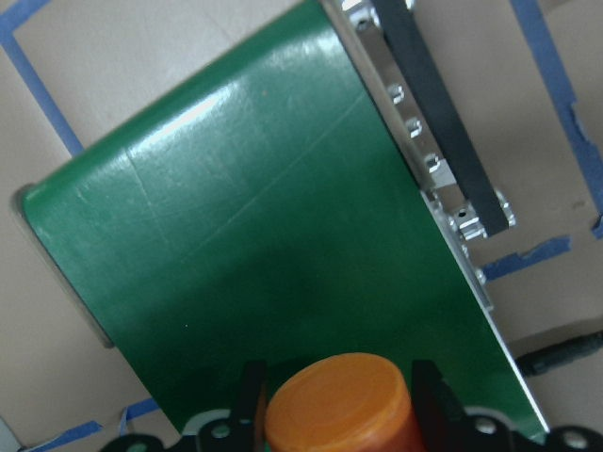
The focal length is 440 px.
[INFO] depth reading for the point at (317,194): 16.0 cm.
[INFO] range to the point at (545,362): 23.6 cm.
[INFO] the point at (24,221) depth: 18.3 cm.
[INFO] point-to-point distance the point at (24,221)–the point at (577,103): 25.1 cm.
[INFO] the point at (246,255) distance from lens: 17.1 cm.
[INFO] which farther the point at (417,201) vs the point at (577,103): The point at (577,103).
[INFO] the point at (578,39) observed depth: 19.5 cm.
